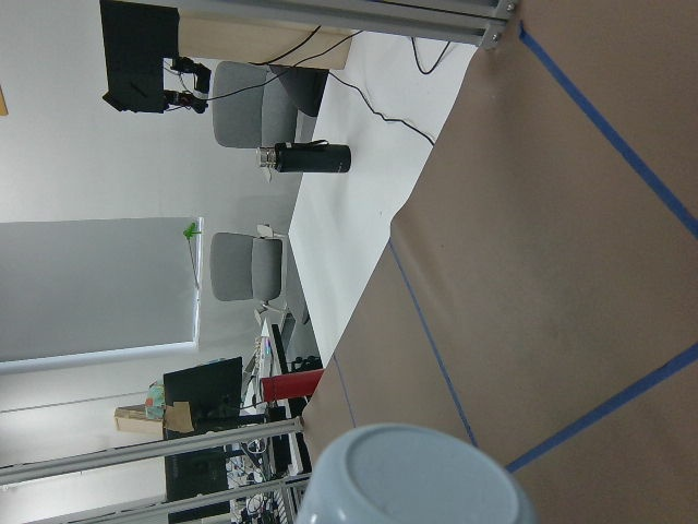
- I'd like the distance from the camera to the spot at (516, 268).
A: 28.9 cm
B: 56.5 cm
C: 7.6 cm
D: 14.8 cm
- B: 56.5 cm
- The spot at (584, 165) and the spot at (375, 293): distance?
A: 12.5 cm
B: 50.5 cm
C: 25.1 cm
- B: 50.5 cm
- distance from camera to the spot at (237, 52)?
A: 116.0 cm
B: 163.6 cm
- A: 116.0 cm
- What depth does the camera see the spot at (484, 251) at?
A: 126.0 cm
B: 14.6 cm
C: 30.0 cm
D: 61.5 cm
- D: 61.5 cm
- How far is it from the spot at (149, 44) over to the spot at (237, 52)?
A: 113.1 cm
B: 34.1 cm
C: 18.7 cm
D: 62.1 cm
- C: 18.7 cm
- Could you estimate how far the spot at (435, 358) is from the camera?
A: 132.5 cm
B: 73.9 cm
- B: 73.9 cm
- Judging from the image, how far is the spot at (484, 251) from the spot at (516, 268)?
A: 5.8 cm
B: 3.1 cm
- A: 5.8 cm
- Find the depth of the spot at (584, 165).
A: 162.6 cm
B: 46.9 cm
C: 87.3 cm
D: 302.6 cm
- B: 46.9 cm
